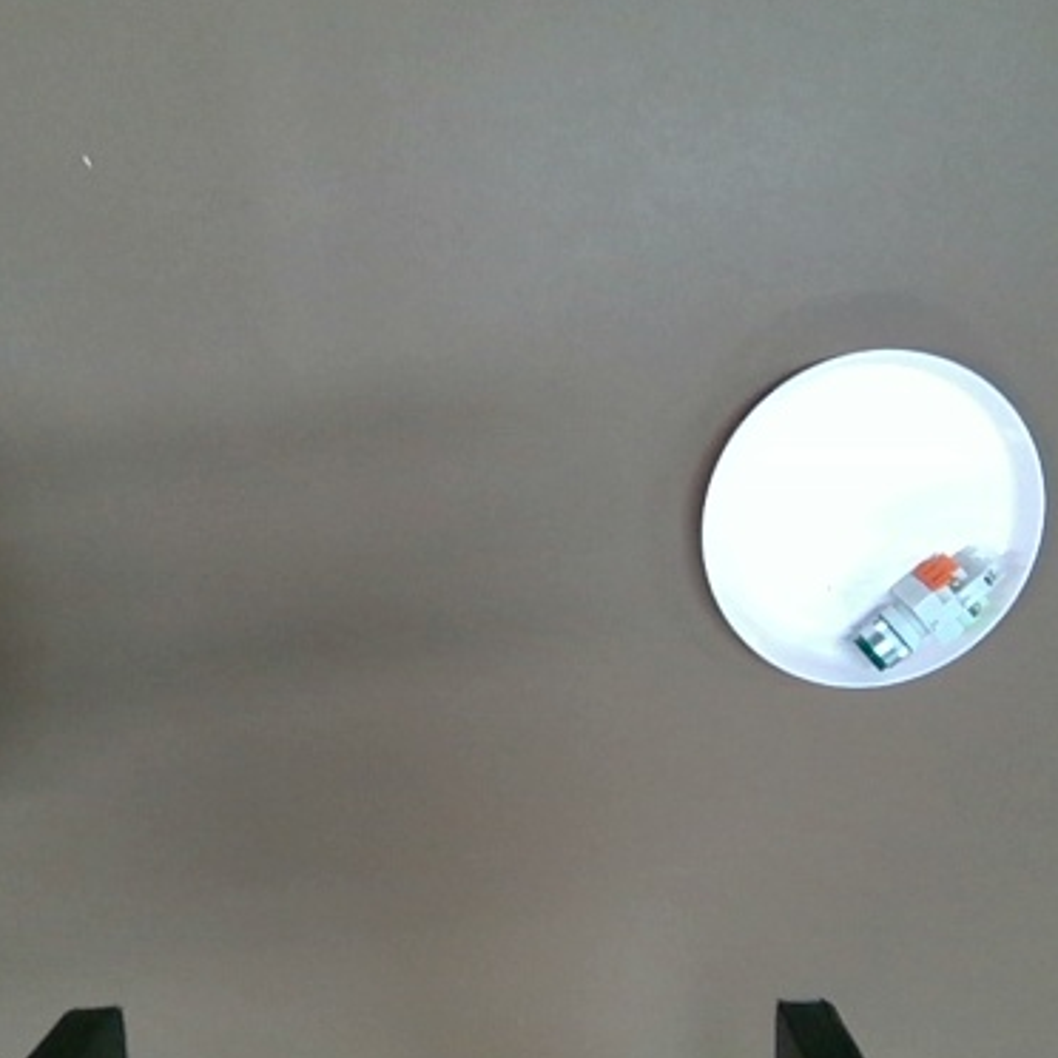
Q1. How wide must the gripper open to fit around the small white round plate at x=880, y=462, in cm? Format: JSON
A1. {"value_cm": 18.5}

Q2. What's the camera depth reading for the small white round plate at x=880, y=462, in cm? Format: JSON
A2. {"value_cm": 59.2}

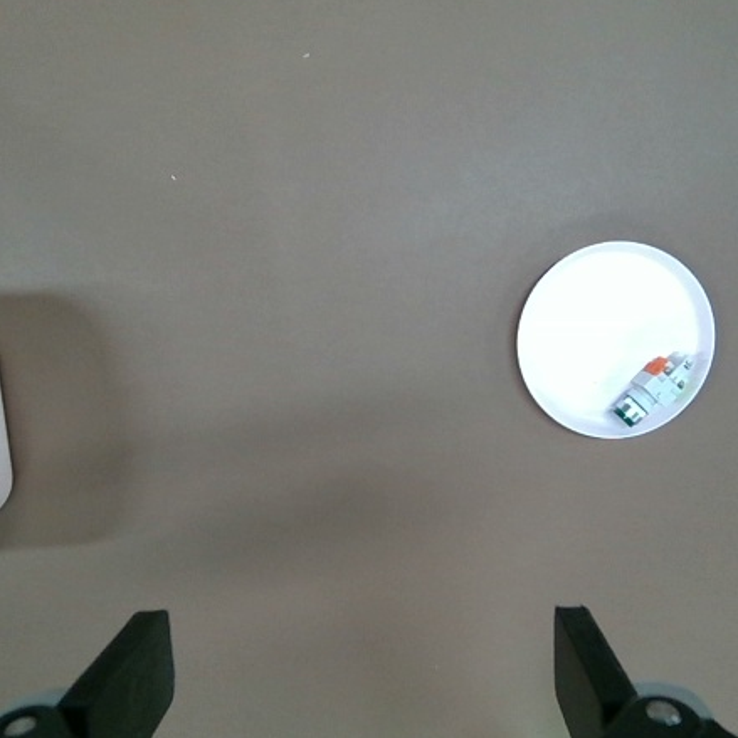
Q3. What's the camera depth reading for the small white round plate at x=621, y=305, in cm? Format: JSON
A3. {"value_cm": 61.6}

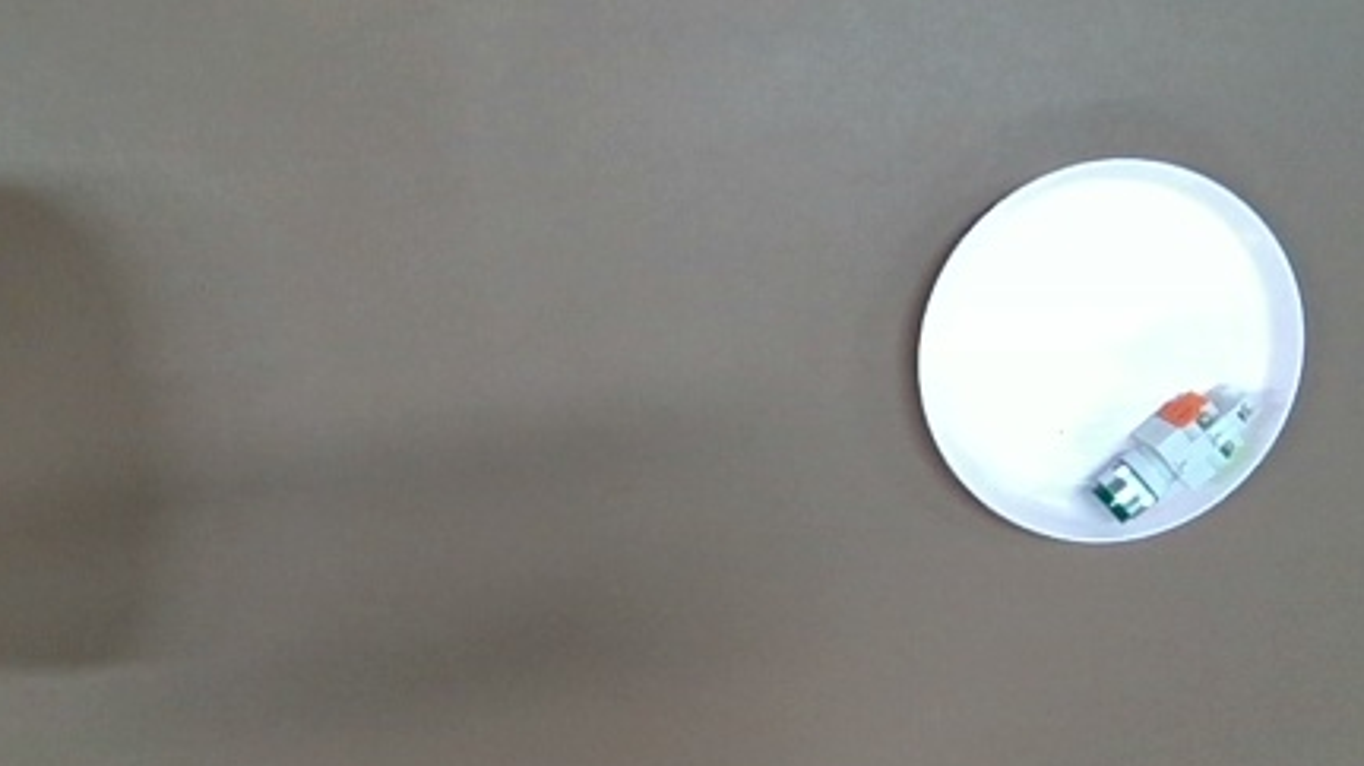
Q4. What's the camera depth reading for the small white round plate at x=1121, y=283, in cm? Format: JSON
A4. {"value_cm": 59.4}

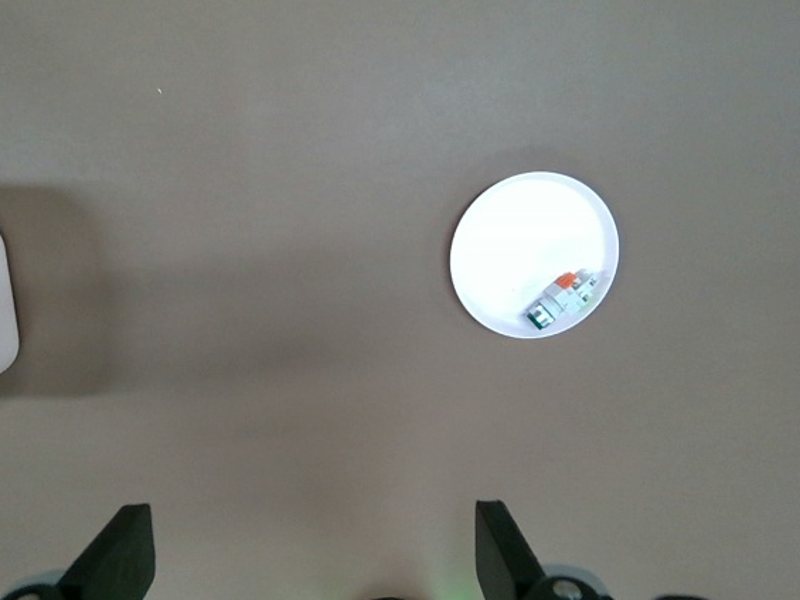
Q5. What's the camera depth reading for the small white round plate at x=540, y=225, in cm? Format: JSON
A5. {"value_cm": 60.6}

